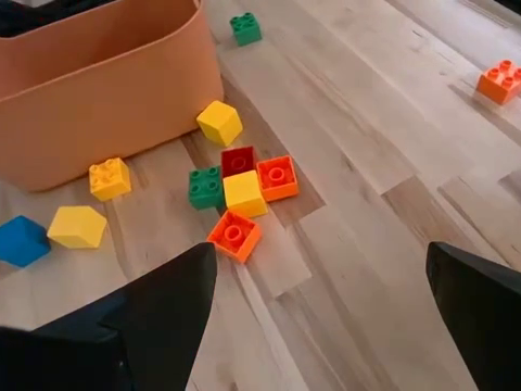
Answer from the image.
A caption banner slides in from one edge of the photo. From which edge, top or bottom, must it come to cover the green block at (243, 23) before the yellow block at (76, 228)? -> Top.
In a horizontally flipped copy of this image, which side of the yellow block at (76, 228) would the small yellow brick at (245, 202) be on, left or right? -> Left.
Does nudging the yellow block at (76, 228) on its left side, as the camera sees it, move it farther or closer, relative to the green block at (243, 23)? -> Closer.
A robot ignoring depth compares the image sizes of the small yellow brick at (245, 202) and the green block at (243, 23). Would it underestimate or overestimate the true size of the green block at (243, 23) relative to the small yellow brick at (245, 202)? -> Underestimate.
